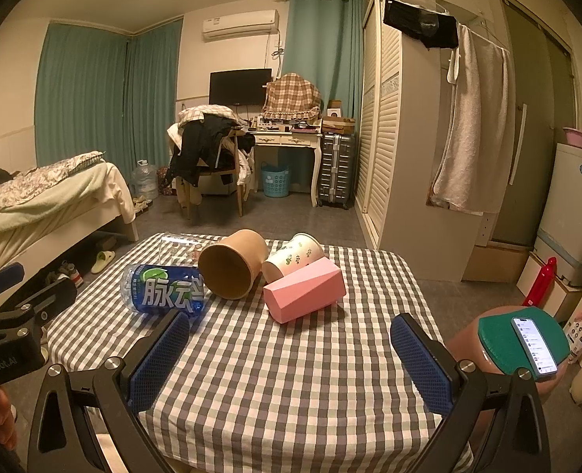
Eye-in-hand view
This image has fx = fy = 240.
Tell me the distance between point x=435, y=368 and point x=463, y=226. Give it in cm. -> ~136.6 centimetres
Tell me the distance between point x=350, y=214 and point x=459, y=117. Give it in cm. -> ~143.0 centimetres
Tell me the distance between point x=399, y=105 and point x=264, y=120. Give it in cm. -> ~169.5 centimetres
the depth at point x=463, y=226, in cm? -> ~108.6 centimetres
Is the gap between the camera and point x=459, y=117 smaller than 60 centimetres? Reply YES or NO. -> NO
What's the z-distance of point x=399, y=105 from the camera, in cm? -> ~91.0 centimetres
